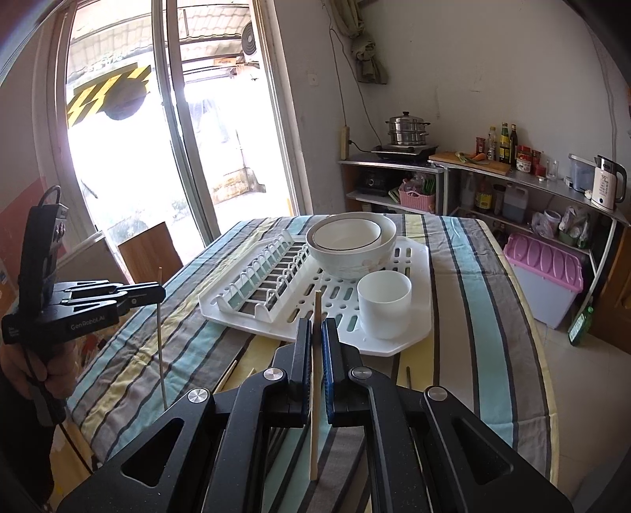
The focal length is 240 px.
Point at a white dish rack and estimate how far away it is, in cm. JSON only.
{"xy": [268, 289], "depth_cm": 42.7}
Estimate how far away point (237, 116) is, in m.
2.669
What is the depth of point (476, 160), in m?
0.987
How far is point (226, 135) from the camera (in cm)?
267.1
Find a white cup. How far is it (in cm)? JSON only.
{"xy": [384, 293], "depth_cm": 31.0}
